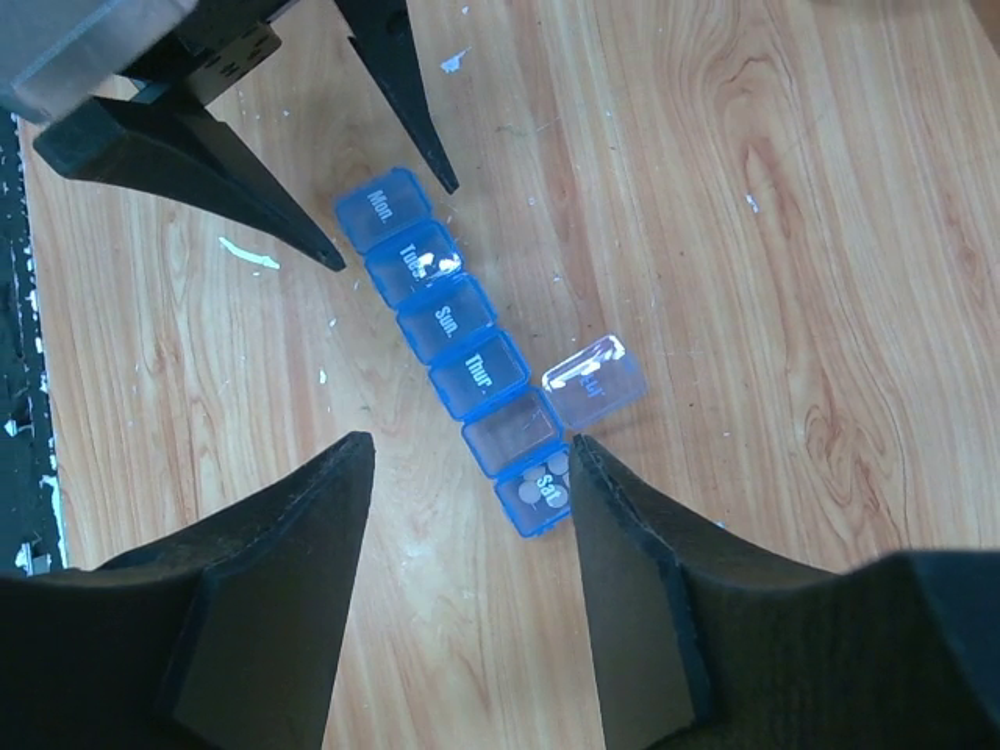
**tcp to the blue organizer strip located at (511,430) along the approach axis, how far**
Approx. 70 mm.

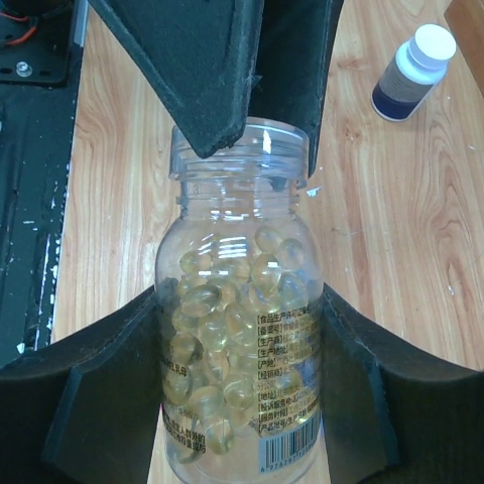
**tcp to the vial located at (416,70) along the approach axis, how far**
Approx. 267 mm.

